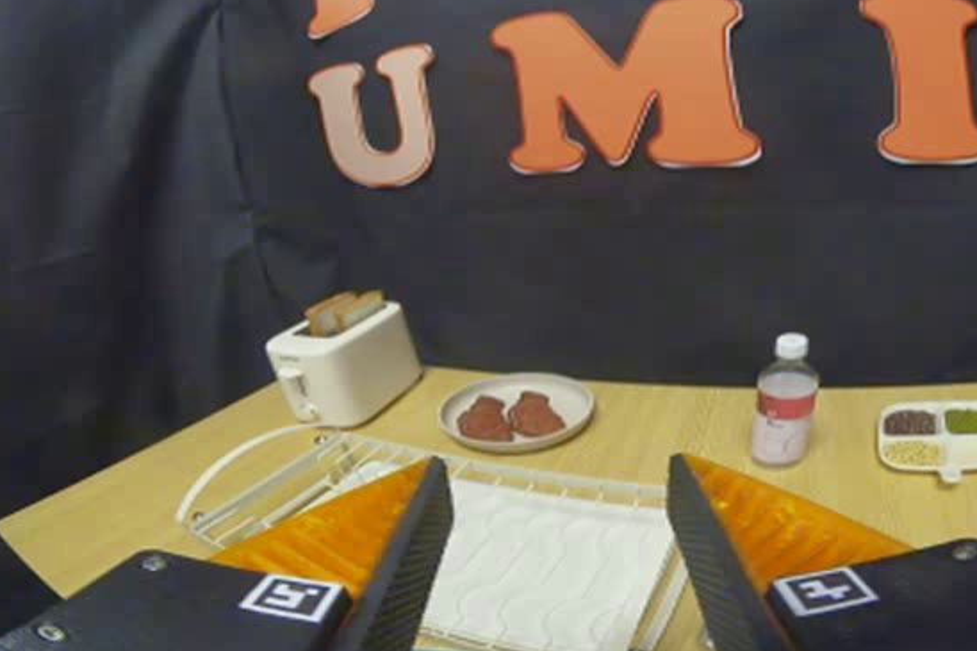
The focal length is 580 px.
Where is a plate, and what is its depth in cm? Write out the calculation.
Pixel: (567, 396)
Edges: (439, 412), (592, 412)
Apparent span = 592 - 439 = 153 px
Real span ≈ 20.3 cm
Distance = focal length × real span / apparent span = 580 × 20.3 / 153 = 77.0 cm
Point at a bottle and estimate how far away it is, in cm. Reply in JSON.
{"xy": [788, 379], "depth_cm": 50.1}
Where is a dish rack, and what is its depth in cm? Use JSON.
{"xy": [560, 584], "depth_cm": 43.1}
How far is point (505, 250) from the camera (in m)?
0.872
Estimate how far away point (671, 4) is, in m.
0.647
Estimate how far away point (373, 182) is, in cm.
95.2
